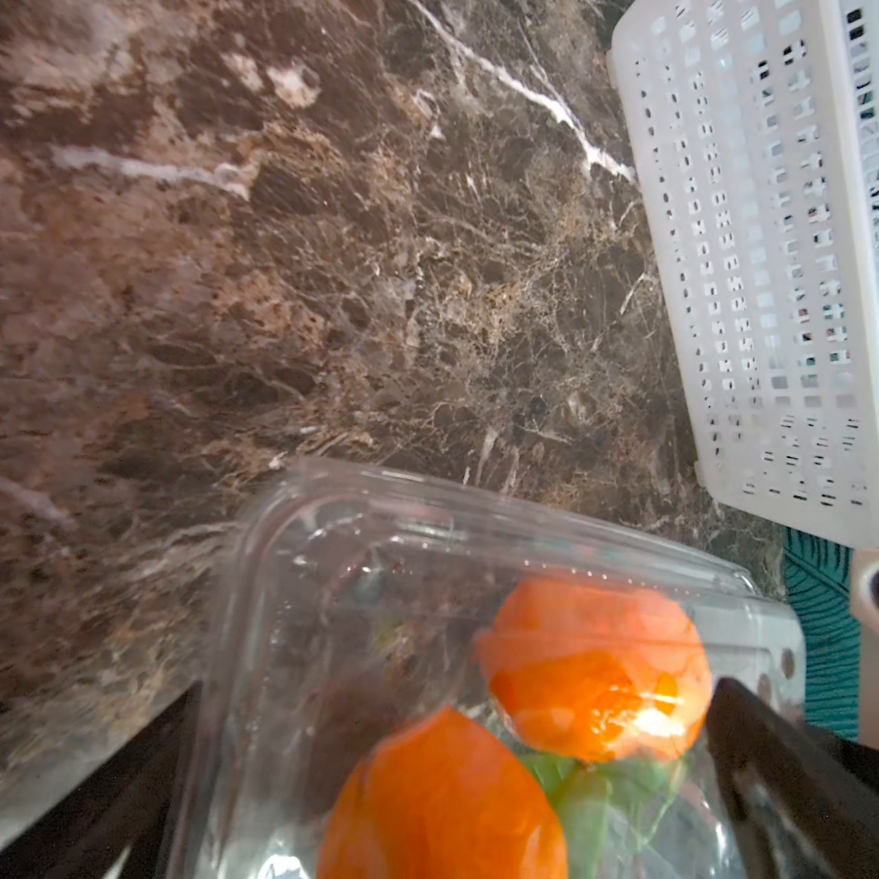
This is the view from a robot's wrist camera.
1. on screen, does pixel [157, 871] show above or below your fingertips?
Below
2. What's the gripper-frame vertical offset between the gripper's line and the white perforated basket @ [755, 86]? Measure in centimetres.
Up: 11.6 cm
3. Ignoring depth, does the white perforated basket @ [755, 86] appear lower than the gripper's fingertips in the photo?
No
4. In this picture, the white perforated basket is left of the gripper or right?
Right
